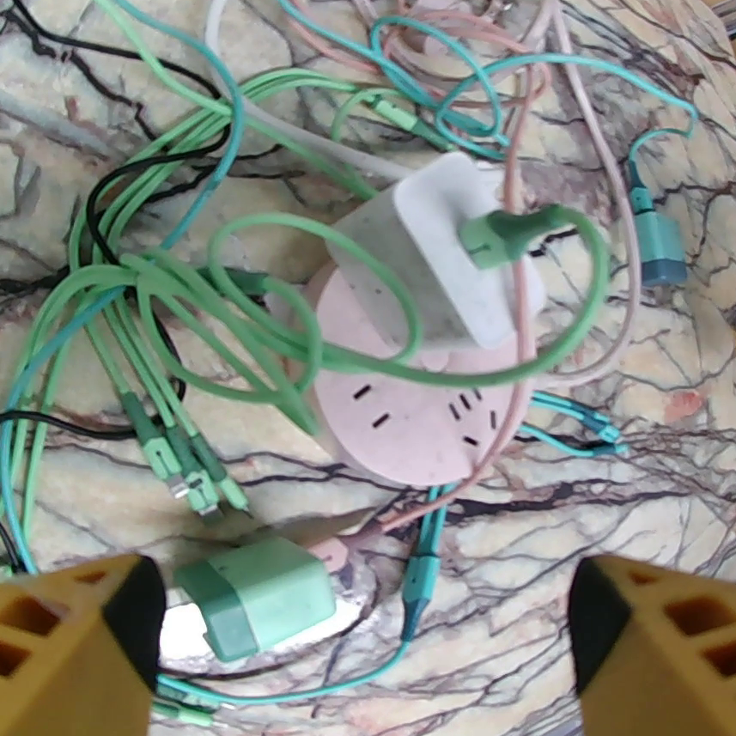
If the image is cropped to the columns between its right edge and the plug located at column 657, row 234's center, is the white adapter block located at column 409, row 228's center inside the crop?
No
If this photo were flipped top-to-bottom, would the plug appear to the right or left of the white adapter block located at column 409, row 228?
Right
